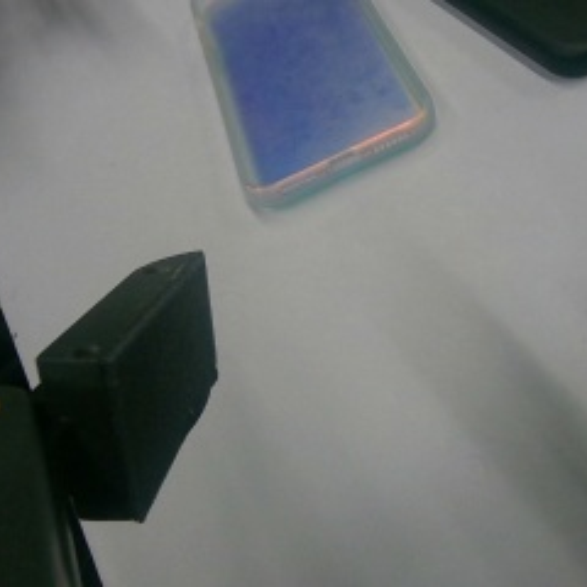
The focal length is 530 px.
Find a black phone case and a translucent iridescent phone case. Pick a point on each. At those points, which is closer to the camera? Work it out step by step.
Black phone case: at (571, 33), depth ~ 17.9 cm
Translucent iridescent phone case: at (326, 106), depth ~ 20.8 cm
Depths: 17.9 < 20.8
Closer to the camera: black phone case
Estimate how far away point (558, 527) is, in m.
0.122
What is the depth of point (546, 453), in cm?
12.9
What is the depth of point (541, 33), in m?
0.183
